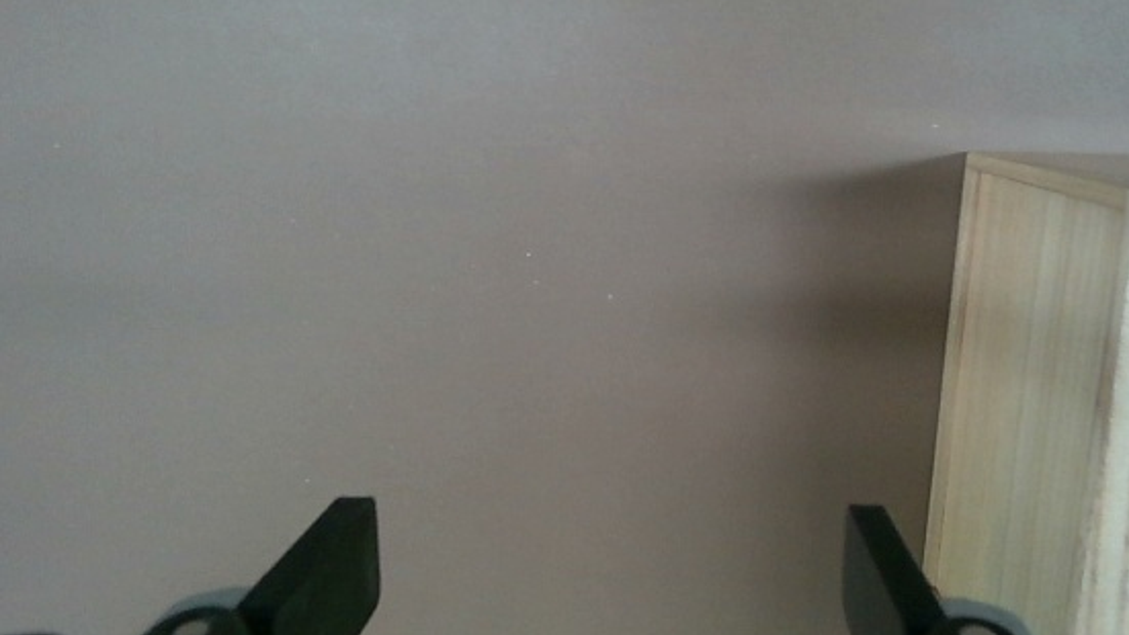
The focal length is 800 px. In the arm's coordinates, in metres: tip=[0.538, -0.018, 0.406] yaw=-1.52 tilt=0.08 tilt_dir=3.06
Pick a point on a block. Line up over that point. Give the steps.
Block: at (1121, 498)
Where the gripper would land: (653, 242)
Error right in the image ≈ 0.228 m
Error up in the image ≈ -0.097 m
Image right, in the arm's axes = (cos(yaw), sin(yaw)) = (cos(-1.52), sin(-1.52)) = (0.051, -0.999)
Image up, in the arm's axes = (-sin(yaw), cos(yaw)) = (0.999, 0.051)
Move = error right × image right + error up × image up = 0.228 × (0.051, -0.999) + (-0.097) × (0.999, 0.051) = (-0.085, -0.233) m
New position = tip + move = (0.538, -0.018) + (-0.085, -0.233) = (0.453, -0.251) m
Distance to move = √((-0.085)² + (-0.233)²) = 0.248 m
Lined up already (within 0.02 m)? 0.248 ≥ 0.02, so no
